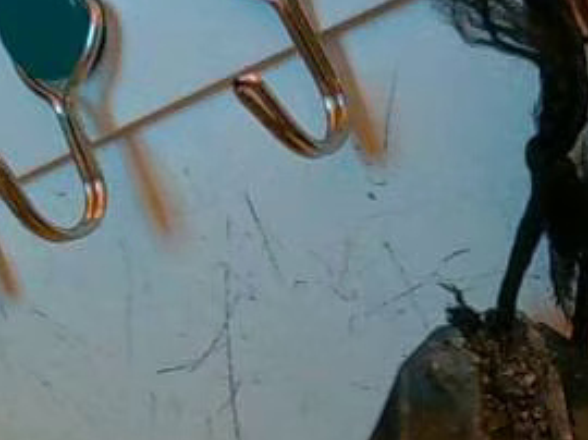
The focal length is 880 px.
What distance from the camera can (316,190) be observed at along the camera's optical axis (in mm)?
133

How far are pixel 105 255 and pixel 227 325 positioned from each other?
0.088 ft

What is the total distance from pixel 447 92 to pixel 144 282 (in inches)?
2.68

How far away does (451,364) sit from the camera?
92 mm

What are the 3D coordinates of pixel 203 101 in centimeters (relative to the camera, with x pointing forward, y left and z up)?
(13.9, 1.4, 1.8)

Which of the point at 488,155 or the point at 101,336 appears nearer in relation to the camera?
the point at 488,155

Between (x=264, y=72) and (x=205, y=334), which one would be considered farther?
(x=205, y=334)

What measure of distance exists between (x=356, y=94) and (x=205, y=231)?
38mm

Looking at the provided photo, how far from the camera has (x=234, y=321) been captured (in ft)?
0.492

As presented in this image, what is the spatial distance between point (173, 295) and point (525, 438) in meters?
0.087

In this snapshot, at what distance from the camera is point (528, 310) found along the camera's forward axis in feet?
0.390

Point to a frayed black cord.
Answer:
[565,164]

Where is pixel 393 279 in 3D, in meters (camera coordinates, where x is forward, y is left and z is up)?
(0.131, -0.015, -0.009)

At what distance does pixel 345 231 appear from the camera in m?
0.133

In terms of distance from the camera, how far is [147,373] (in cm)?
16.6

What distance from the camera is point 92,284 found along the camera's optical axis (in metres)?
0.165

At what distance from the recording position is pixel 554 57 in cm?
9.7

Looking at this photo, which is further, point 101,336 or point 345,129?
point 101,336
